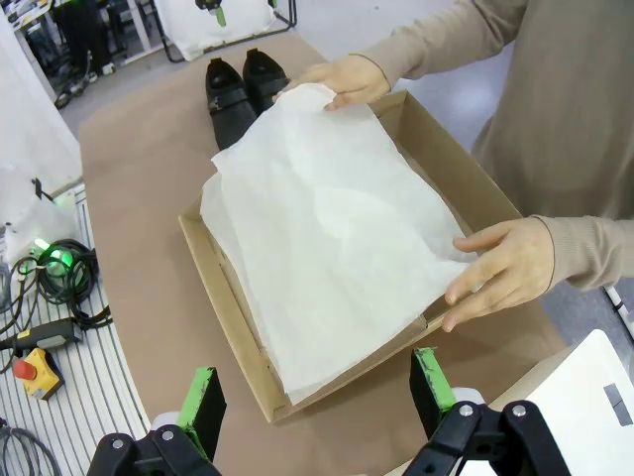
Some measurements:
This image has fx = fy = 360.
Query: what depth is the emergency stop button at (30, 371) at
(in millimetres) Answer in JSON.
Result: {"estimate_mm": 484}
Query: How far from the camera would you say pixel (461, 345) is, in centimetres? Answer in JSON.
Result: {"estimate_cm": 44.7}
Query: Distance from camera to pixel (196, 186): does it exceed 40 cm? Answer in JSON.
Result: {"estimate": true}
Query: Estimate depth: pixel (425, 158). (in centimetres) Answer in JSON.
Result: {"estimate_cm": 57.6}
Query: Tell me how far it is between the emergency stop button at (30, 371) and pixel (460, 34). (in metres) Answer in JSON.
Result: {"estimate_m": 0.893}
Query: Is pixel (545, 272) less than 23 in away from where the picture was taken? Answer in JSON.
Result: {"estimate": true}
